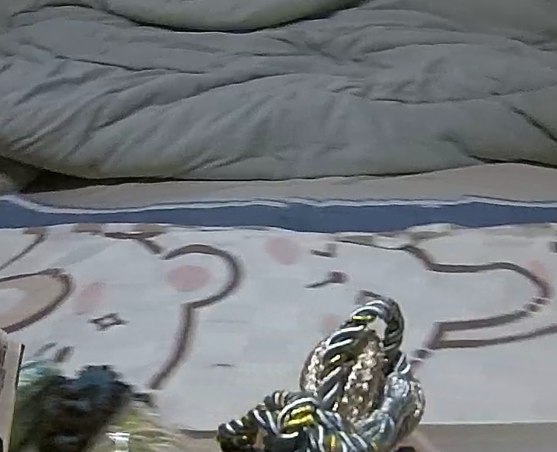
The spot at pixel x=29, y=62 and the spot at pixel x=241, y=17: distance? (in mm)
403 mm.
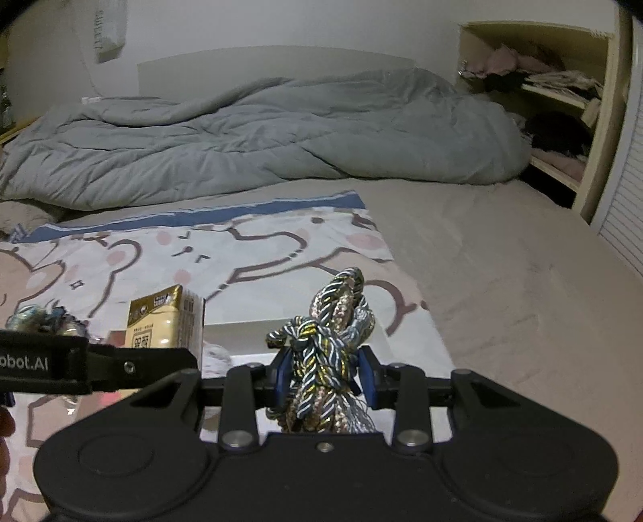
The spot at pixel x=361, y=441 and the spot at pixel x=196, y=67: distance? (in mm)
1319 mm.
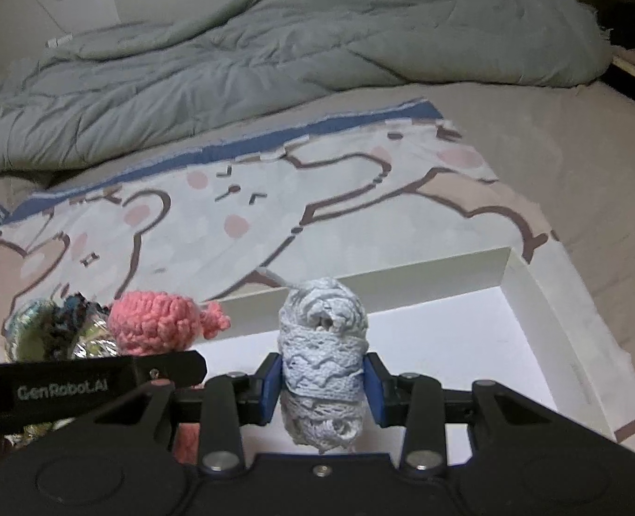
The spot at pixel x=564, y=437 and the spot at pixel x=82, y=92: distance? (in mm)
960 mm.
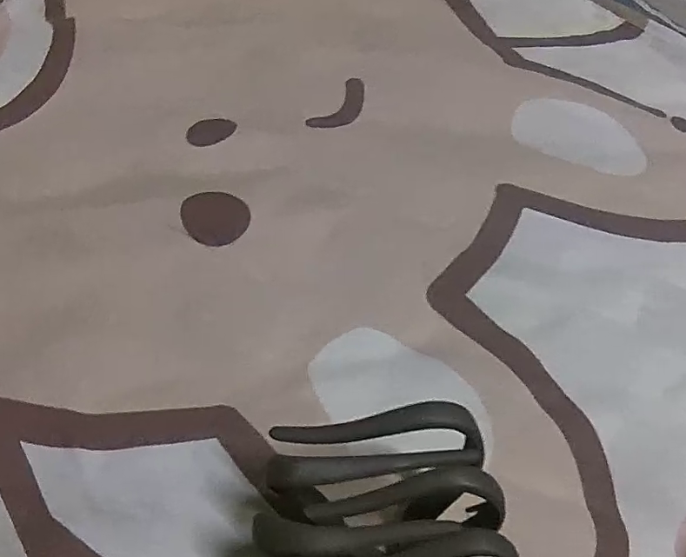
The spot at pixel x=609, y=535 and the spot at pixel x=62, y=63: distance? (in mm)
284 mm.
